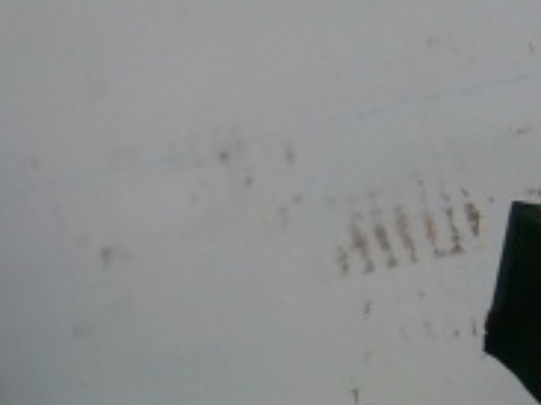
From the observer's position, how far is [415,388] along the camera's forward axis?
0.346 meters

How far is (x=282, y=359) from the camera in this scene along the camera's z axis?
0.334m

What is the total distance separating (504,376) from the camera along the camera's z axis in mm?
352

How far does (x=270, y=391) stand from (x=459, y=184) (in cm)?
13.9

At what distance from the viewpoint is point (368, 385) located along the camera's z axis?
34.2 centimetres

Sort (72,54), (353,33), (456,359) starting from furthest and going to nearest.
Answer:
(456,359) > (353,33) > (72,54)

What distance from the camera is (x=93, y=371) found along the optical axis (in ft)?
1.049

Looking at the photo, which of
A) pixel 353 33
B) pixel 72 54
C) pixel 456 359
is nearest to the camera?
pixel 72 54

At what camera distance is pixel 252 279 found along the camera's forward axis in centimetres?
32.7

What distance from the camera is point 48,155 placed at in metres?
0.305

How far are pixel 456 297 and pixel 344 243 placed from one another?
0.202 ft

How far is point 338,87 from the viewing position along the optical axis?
324 millimetres

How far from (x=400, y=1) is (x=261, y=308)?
0.164m

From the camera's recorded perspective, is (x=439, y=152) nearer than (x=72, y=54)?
No

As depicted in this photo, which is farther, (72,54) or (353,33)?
(353,33)

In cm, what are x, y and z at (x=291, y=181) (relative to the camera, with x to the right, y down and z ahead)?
(0.9, -1.0, 32.5)

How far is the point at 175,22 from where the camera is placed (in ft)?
1.012

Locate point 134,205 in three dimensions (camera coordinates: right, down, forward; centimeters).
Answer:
(-6.8, 0.2, 31.4)

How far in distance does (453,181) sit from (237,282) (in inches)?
4.57

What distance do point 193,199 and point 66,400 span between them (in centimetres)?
12.3

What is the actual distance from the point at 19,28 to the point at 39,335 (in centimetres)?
15.6

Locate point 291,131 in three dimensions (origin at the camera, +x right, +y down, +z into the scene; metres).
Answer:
(0.009, -0.035, 0.323)
